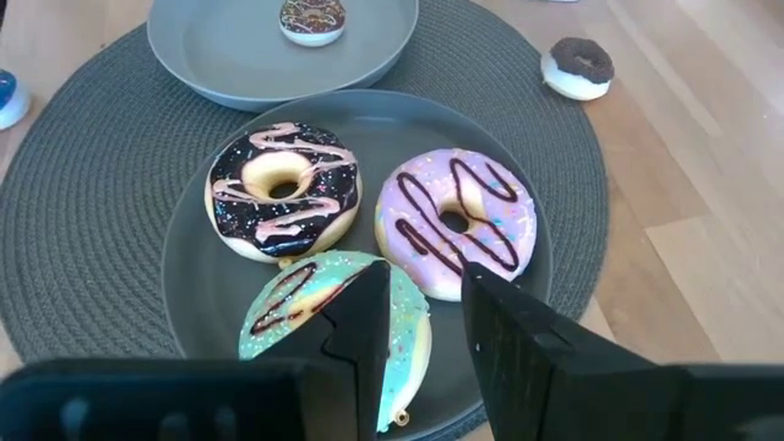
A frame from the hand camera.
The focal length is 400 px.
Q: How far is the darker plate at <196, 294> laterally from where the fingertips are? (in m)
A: left: 0.11 m
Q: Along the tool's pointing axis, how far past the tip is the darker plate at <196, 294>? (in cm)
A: approx. 8 cm
